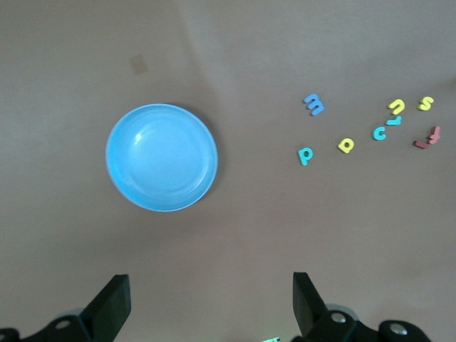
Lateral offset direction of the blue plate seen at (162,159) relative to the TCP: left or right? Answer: left
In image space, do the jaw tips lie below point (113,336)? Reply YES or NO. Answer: NO
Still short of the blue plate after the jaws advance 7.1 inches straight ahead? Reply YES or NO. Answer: YES
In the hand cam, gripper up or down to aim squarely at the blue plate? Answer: up
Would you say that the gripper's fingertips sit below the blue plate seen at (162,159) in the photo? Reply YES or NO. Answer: YES
